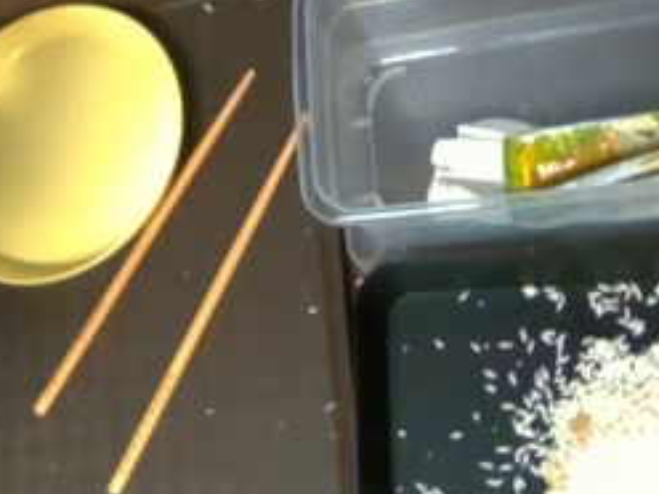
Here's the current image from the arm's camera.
**Camera distance of point (633,152)? I need it in cm. Tell me briefly.**
41.8 cm or so.

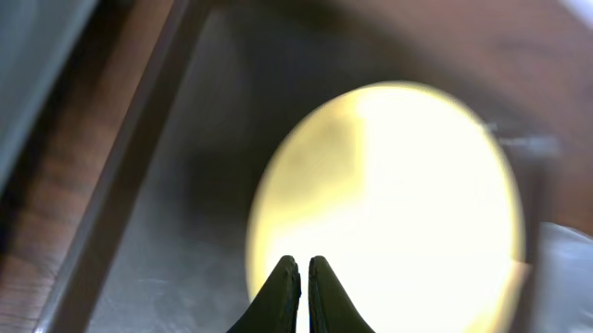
**Camera distance of point (106,27)? I need it in cm. Tell me briefly.**
14.9 cm or so.

